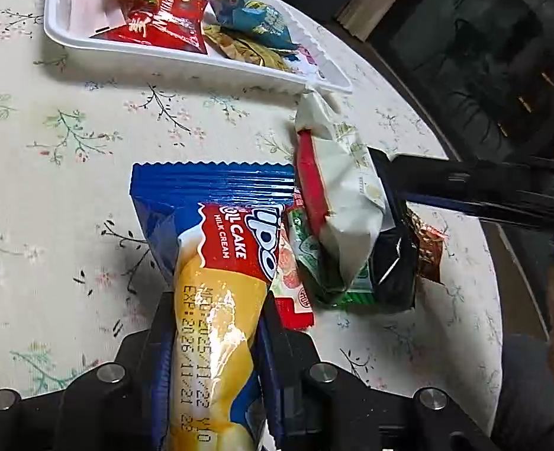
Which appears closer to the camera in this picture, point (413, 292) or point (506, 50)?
point (413, 292)

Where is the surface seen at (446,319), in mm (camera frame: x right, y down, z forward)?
(149, 80, 288)

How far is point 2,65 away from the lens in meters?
0.178

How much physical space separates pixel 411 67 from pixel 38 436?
10.301 ft

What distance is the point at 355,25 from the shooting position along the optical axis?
2.437 m

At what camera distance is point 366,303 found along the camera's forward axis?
23.0 centimetres

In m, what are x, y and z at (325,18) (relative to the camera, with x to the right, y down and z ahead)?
(0.373, -1.382, 2.192)

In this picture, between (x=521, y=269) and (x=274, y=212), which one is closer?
(x=274, y=212)

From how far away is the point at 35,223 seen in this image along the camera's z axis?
147 millimetres

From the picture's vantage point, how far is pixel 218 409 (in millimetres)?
83

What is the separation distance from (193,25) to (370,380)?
29.9cm

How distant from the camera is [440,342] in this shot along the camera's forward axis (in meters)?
0.266

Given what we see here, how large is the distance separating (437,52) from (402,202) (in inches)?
114.17

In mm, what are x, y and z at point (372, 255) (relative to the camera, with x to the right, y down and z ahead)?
(64, 20, 240)

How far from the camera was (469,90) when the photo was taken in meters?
2.500

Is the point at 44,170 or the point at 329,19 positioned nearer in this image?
the point at 44,170

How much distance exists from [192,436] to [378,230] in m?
0.170

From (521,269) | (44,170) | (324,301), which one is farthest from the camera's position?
(521,269)

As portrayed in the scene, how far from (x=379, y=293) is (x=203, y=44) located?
23.5cm

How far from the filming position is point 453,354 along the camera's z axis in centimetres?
26.9

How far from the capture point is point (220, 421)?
81 mm

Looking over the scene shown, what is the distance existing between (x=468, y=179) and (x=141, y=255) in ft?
0.566

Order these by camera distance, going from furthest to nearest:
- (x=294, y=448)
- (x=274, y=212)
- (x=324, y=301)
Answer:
1. (x=324, y=301)
2. (x=274, y=212)
3. (x=294, y=448)
